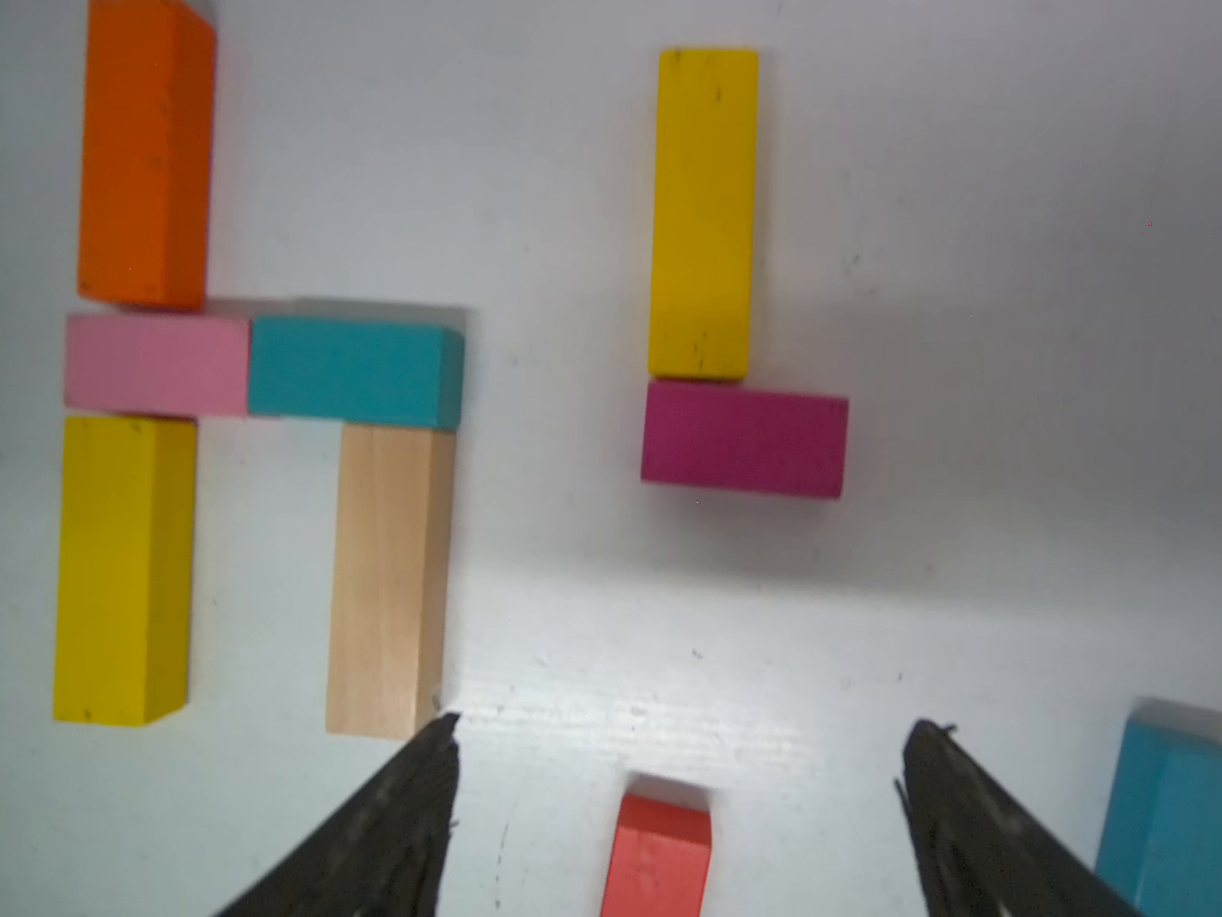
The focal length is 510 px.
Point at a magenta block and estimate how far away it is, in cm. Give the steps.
Location: (725, 437)
Opposite edges: (644, 428), (844, 448)
Span in pixels = √((844 - 644)² + (448 - 428)²) = 201 px
Physical span ≈ 5.9 cm
Depth = focal length × physical span / span in pixels = 510 × 5.9 / 201 = 15.0 cm
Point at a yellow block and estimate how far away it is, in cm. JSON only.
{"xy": [125, 456], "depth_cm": 16.3}
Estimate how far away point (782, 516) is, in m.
0.17
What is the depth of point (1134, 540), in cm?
16.0
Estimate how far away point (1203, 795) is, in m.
0.14
